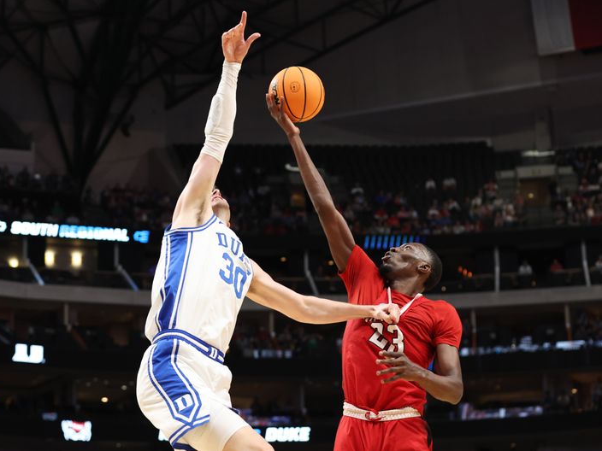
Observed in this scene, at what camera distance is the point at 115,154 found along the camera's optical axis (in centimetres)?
5193

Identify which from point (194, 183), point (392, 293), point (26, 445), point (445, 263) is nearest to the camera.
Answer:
point (194, 183)

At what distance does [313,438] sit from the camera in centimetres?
3507

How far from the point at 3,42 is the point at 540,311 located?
29.1m

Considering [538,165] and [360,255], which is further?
[538,165]

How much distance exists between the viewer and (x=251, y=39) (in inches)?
264

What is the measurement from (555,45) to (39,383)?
30105 mm

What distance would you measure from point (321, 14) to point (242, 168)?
9.87 m

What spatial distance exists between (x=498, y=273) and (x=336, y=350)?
35.4ft

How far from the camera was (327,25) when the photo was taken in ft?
180

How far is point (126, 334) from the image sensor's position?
1838 inches

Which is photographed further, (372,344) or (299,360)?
(299,360)

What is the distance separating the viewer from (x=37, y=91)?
5027cm

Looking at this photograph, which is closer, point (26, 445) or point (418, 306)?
point (418, 306)

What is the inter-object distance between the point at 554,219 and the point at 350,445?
38.9 metres

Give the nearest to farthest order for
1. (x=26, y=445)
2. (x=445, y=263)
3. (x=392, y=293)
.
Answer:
(x=392, y=293) → (x=26, y=445) → (x=445, y=263)

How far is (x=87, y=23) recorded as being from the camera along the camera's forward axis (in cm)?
4590

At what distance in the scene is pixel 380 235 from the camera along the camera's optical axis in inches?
1752

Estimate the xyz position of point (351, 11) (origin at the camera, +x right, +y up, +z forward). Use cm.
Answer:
(283, 1193, 5460)

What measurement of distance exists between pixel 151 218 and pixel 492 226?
1580 centimetres

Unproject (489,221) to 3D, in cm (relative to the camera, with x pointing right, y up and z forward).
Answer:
(867, 18, 4516)

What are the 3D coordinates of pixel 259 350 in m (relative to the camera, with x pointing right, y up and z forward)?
(-1.62, -4.90, 38.33)

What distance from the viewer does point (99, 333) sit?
38.1 metres
